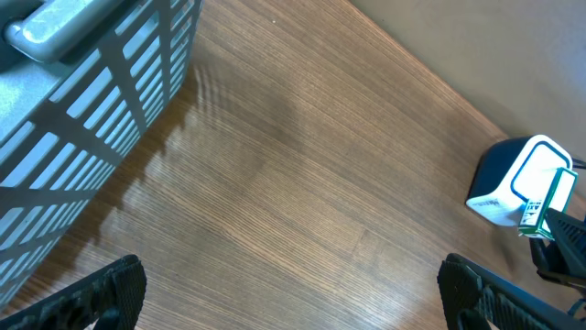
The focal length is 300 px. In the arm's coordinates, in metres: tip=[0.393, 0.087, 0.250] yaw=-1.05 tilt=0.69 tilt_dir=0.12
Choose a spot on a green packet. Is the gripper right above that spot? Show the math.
Green packet: pixel (534, 228)
Spot straight below the gripper: (221, 232)
Error right in the image ≈ 0.379 m
Error up in the image ≈ 0.004 m
Image right, in the arm's axes = (cos(yaw), sin(yaw)) = (cos(-1.05), sin(-1.05)) = (0.498, -0.867)
Image up, in the arm's axes = (-sin(yaw), cos(yaw)) = (0.867, 0.498)
Move = error right × image right + error up × image up = 0.379 × (0.498, -0.867) + 0.004 × (0.867, 0.498) = (0.192, -0.327) m
Goal = tip + move = (0.393, 0.087) + (0.192, -0.327) = (0.585, -0.240) m
Distance to move = √(0.192² + (-0.327)²) = 0.379 m
Lined up (within 0.02 m)? 0.379 ≥ 0.02, so no
